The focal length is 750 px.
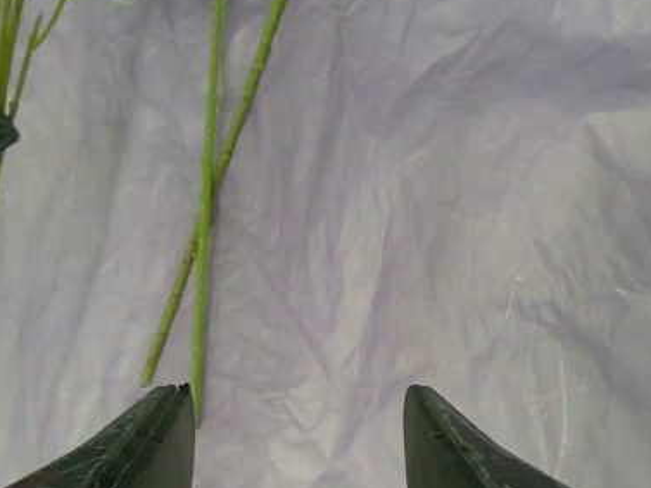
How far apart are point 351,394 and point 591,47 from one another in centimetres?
15.9

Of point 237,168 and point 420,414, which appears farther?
point 237,168

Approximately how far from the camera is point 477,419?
0.268 metres

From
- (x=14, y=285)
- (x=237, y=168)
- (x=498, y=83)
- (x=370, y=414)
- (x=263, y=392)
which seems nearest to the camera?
(x=498, y=83)

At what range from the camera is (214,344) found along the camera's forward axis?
0.361 meters

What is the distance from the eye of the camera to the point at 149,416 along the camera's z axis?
0.389ft

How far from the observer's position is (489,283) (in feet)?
0.879

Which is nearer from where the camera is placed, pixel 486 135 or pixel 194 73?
pixel 486 135

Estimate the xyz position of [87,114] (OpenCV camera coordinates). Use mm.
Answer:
(-136, -73, 430)

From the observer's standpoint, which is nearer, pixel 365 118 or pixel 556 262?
pixel 556 262

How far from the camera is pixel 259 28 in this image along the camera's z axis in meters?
0.365

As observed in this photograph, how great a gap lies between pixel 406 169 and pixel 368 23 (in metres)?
0.070

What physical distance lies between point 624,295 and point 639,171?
1.54 inches

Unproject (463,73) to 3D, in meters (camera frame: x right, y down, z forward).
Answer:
(0.051, -0.063, 0.285)

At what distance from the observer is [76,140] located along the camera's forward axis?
1.428 ft

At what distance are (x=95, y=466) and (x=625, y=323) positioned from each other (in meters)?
0.189

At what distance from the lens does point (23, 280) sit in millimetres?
455

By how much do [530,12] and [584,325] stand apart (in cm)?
11.2

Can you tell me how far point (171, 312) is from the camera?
37.9 cm

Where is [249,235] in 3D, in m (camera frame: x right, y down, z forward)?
(-0.036, -0.004, 0.355)

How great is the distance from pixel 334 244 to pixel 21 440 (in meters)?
0.253

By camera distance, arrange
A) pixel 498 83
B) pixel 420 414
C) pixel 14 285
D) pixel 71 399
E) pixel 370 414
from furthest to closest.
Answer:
pixel 14 285 > pixel 71 399 > pixel 370 414 > pixel 498 83 > pixel 420 414

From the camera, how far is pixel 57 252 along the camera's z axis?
440mm
